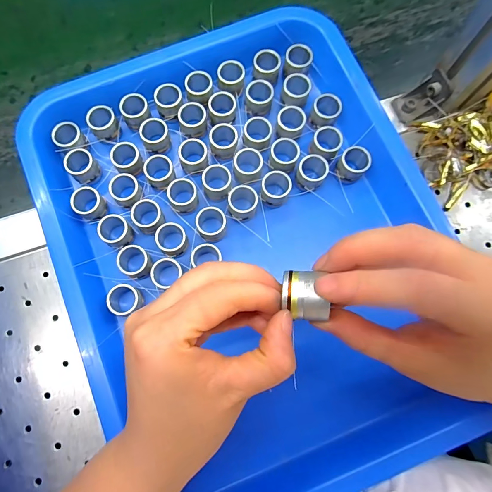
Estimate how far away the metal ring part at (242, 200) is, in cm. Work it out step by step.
Opposite edges: (242, 184), (242, 220)
Physical span ≈ 3.1 cm
Span in the image = 220 − 184 = 36 px
Focal length ≈ 330 px
Distance from the camera = focal length × physical span / span in the image = 330 × 3.1 / 36 = 28.4 cm
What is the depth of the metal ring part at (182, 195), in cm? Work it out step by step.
Opposite edges: (182, 178), (182, 213)
Physical span ≈ 3.1 cm
Span in the image = 213 − 178 = 35 px
Distance from the camera = focal length × physical span / span in the image = 330 × 3.1 / 35 = 29.2 cm
